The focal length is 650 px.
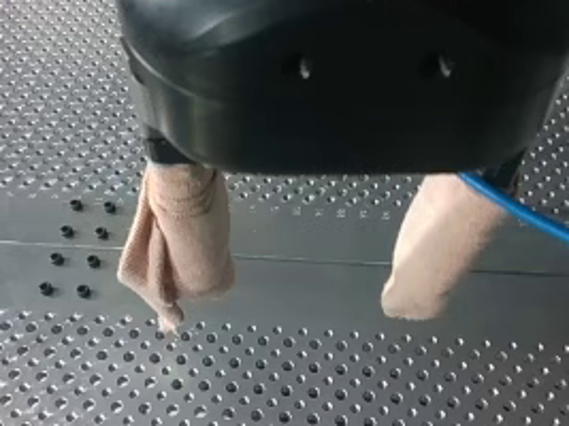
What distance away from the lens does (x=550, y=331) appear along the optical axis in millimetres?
503

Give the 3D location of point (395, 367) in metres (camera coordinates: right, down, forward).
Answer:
(0.083, 0.115, 0.481)

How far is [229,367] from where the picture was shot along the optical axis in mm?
478

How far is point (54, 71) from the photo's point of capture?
705 mm

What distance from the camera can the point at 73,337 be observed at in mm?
493

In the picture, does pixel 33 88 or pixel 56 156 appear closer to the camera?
pixel 56 156

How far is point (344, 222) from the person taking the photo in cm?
57.2

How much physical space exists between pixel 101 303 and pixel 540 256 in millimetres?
366

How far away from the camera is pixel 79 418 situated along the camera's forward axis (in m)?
0.45

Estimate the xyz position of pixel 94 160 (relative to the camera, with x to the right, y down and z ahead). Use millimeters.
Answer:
(-180, -50, 618)

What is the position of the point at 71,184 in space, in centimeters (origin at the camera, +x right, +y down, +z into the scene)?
(-19.7, -2.6, 59.8)

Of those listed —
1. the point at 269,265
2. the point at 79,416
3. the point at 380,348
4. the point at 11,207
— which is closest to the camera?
the point at 79,416

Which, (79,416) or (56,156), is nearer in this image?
(79,416)

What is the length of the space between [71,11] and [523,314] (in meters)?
0.61

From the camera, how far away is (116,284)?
1.719 ft

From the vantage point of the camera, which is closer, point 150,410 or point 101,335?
point 150,410

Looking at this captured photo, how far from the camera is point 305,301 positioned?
518mm

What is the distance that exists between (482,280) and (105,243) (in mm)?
318

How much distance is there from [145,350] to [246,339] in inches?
3.00

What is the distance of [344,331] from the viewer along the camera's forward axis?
1.642ft

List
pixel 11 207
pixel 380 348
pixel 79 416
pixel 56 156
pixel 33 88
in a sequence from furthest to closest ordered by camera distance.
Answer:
1. pixel 33 88
2. pixel 56 156
3. pixel 11 207
4. pixel 380 348
5. pixel 79 416

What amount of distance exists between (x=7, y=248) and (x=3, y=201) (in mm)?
55

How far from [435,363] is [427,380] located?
0.053 ft
